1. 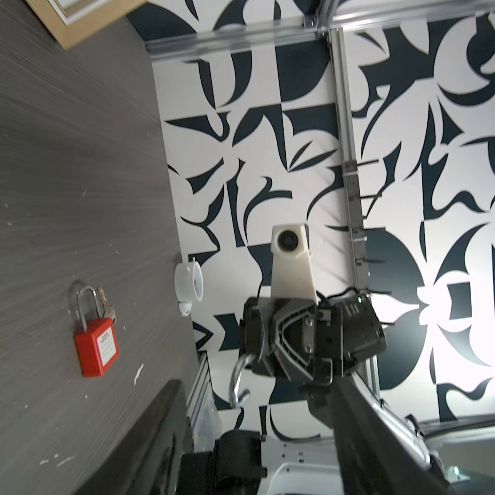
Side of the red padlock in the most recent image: left.
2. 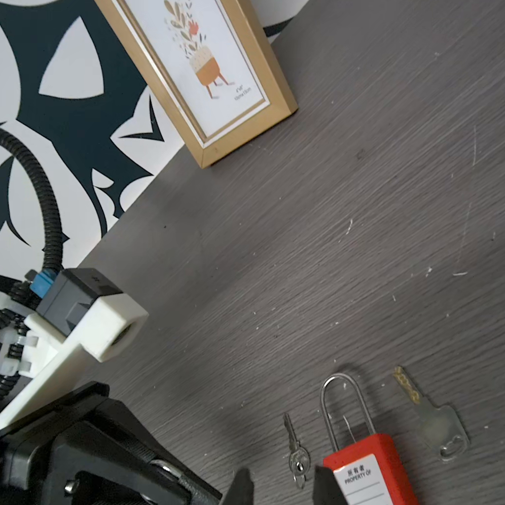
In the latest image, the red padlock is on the right.
